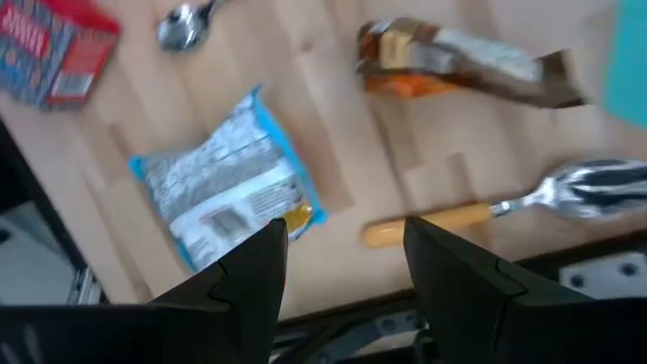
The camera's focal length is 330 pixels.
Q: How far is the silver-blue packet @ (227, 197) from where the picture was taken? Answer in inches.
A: ~9.1 in
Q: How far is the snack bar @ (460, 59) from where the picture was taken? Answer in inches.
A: ~7.0 in
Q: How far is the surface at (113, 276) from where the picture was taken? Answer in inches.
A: ~12.8 in
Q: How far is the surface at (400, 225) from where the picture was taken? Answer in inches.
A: ~9.9 in
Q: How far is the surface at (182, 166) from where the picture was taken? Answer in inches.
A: ~9.4 in
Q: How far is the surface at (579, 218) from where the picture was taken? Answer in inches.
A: ~9.1 in
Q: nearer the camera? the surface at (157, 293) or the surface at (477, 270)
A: The surface at (477, 270)
